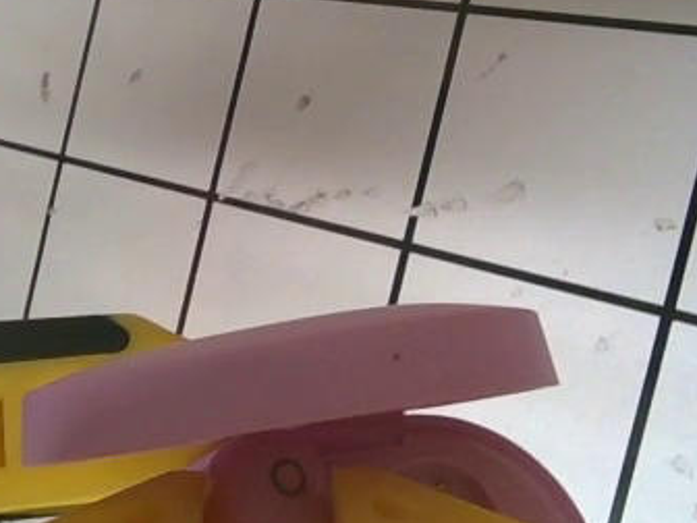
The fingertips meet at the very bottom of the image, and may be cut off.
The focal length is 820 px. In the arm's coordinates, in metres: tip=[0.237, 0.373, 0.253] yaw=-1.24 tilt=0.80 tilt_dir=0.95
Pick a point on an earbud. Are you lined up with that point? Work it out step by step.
Earbud: at (254, 503)
Going straight down, the gripper lands at: (270, 512)
Error right in the image ≈ 0.003 m
Error up in the image ≈ 0.003 m
Image right, in the arm's axes = (cos(yaw), sin(yaw)) = (cos(-1.24), sin(-1.24)) = (0.325, -0.946)
Image up, in the arm's axes = (-sin(yaw), cos(yaw)) = (0.946, 0.325)
Move = error right × image right + error up × image up = 0.003 × (0.325, -0.946) + 0.003 × (0.946, 0.325) = (0.004, -0.002) m
New position = tip + move = (0.237, 0.373) + (0.004, -0.002) = (0.241, 0.371) m
Distance to move = √(0.004² + (-0.002)²) = 0.004 m
Lined up (within 0.02 m)? 0.004 < 0.02, so yes
